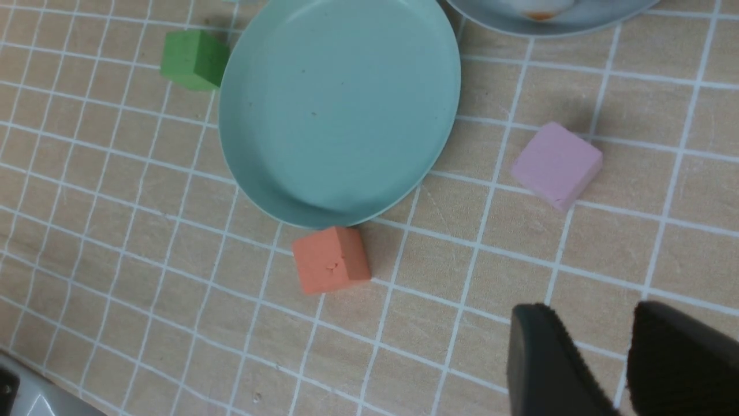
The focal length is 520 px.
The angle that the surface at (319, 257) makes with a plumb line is 87°.
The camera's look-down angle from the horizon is 65°.
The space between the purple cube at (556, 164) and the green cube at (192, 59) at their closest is 24.7 cm.
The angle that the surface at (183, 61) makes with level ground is 1°.
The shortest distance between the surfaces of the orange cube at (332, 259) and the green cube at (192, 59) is 15.7 cm.
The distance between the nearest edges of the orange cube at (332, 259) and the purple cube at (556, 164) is 10.9 cm.
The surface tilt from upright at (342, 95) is 89°.
